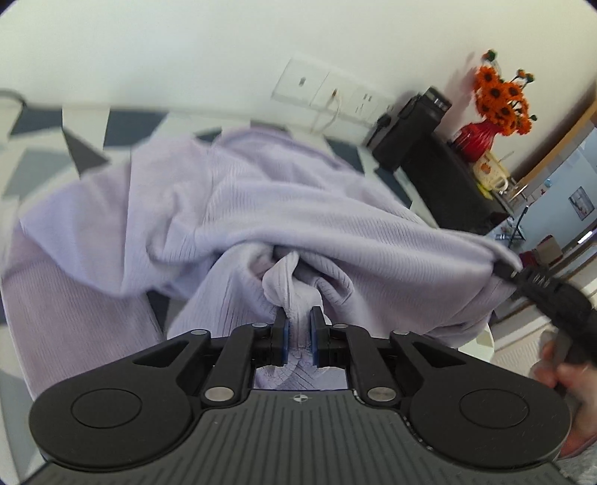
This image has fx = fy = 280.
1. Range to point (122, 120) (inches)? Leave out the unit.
13.8
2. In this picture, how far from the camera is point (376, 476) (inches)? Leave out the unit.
1.4
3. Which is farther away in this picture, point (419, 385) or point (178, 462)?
point (419, 385)
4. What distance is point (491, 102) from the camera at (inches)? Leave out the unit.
20.2
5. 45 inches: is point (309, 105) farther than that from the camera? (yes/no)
no
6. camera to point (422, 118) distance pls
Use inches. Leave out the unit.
21.5
